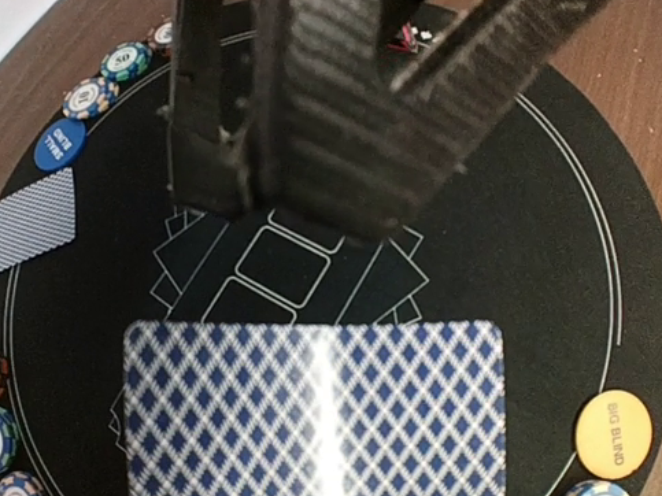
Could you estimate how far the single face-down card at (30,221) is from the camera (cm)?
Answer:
around 28.6 cm
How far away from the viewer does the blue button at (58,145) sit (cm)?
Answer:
around 30.5 cm
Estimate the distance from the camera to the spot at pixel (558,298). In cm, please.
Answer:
around 23.5 cm
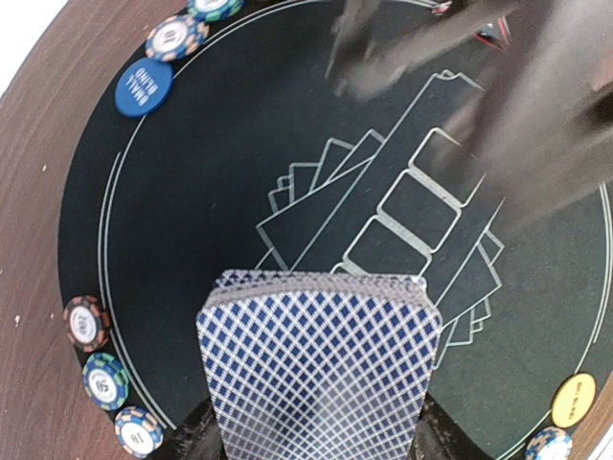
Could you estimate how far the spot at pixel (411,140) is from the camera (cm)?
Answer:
around 19.2 cm
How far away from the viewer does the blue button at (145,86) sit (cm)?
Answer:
around 19.2 cm
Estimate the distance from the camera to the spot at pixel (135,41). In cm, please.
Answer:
around 20.0 cm
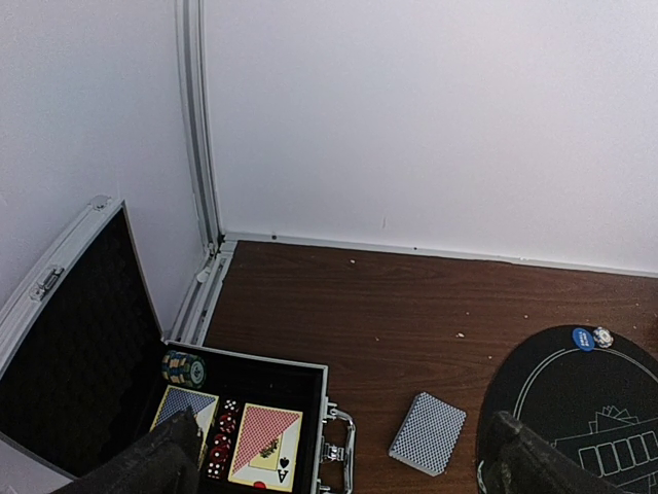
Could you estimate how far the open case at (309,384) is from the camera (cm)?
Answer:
around 37.7 cm
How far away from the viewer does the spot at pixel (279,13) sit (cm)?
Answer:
around 39.3 cm
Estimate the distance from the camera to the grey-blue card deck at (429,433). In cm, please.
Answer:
around 34.5 cm
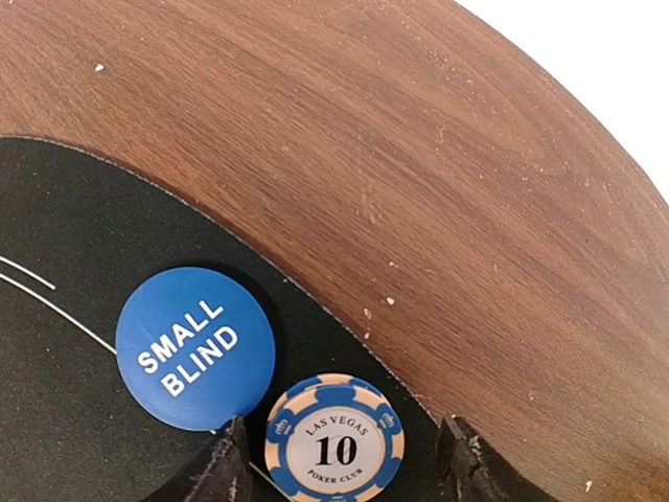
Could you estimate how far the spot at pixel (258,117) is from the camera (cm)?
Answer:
around 11.4 cm
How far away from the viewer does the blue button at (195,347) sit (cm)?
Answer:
around 9.3 cm
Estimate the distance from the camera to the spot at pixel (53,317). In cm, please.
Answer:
around 8.9 cm
